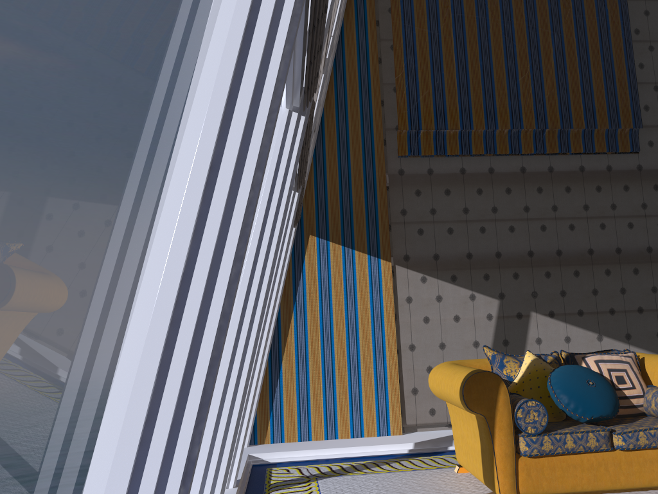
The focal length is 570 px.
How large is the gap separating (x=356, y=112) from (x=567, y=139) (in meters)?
2.28

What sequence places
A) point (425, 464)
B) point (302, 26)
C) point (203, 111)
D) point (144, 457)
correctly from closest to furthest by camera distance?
point (144, 457), point (302, 26), point (203, 111), point (425, 464)

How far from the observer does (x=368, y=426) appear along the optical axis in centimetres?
552

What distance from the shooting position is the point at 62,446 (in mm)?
18370

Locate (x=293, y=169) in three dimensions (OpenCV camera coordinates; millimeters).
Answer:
(-227, -400, 2730)

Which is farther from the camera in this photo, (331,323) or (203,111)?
(331,323)

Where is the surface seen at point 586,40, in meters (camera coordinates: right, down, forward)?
(2.67, -2.30, 6.19)

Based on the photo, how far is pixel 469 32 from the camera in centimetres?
606

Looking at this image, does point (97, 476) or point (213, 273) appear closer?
point (213, 273)

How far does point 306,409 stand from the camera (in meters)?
5.48

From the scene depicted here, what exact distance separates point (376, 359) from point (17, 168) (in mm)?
19261

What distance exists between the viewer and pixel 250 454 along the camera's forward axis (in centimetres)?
499

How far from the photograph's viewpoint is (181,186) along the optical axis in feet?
11.2

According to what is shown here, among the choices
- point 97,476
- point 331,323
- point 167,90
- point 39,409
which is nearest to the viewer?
point 97,476

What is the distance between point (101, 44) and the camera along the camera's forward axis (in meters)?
22.3

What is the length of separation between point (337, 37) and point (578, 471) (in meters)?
4.59

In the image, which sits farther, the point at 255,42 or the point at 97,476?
the point at 97,476

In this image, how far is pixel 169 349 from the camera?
1.07 meters

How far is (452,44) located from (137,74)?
19042 mm

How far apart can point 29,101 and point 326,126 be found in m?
19.3

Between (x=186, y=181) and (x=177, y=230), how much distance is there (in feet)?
8.07

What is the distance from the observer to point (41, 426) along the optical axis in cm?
1848

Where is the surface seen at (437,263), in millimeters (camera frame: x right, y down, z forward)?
(991, 106, 5842)
